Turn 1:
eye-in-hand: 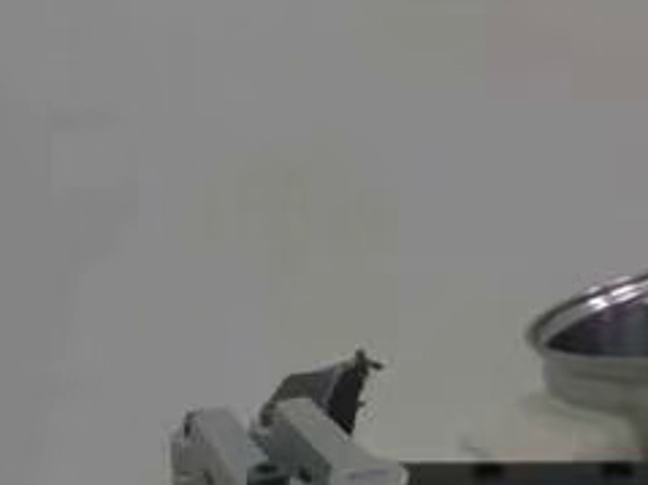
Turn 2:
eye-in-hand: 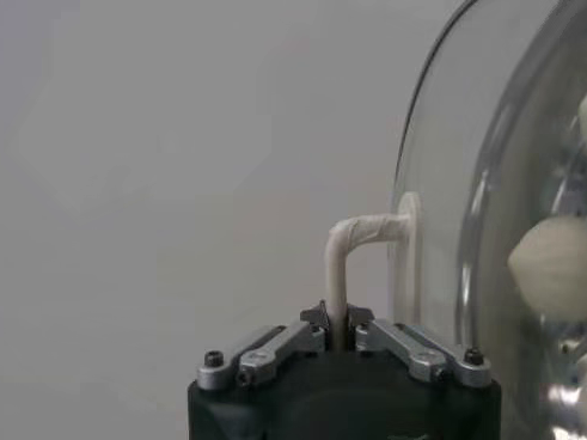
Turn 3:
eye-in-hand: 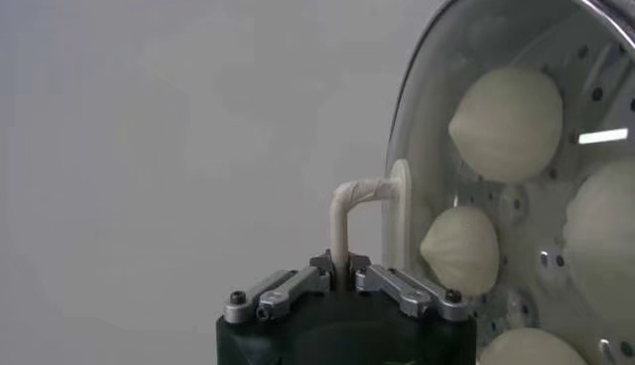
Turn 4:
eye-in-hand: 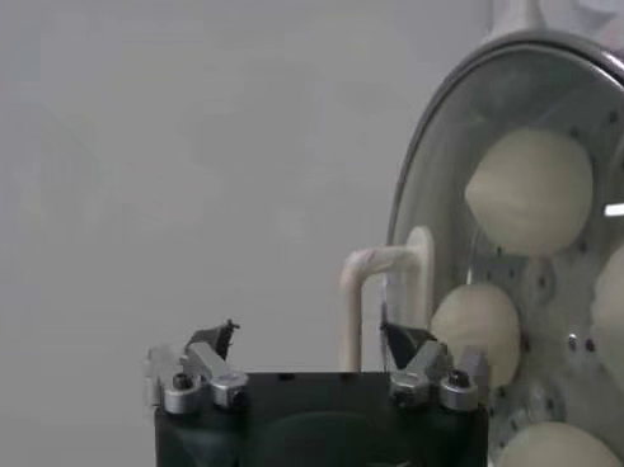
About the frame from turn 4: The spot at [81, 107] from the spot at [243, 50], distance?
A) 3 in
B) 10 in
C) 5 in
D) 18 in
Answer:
B
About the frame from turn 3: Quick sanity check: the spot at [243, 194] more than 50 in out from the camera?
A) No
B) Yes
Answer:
A
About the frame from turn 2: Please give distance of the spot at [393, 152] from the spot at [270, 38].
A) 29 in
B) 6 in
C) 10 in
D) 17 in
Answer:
C
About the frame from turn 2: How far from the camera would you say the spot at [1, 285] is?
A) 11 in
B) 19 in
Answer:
B
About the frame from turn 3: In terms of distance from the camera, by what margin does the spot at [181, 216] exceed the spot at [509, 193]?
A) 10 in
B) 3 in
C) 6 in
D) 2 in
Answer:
A
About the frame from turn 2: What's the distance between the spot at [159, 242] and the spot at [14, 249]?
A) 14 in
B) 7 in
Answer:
B
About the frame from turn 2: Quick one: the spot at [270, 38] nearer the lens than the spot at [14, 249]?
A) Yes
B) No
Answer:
B
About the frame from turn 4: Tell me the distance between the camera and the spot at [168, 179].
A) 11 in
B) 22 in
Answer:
B
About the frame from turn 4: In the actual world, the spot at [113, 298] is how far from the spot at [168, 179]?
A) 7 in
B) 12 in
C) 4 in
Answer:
A
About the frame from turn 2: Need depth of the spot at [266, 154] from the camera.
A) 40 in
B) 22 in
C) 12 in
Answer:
B
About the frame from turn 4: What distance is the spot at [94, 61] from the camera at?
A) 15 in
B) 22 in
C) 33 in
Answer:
B
